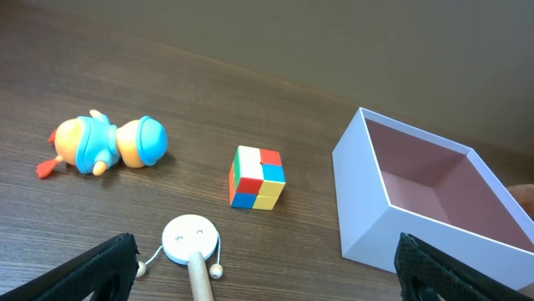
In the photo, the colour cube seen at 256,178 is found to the left of the gripper.
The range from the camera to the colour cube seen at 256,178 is 11.0 in.
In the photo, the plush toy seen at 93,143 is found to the left of the gripper.
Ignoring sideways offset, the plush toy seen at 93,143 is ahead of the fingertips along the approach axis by 6.7 in.
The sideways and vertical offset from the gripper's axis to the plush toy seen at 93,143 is 6.7 in left and 1.5 in down.
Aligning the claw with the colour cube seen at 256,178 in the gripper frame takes 0.4 in left and 3.0 in down.
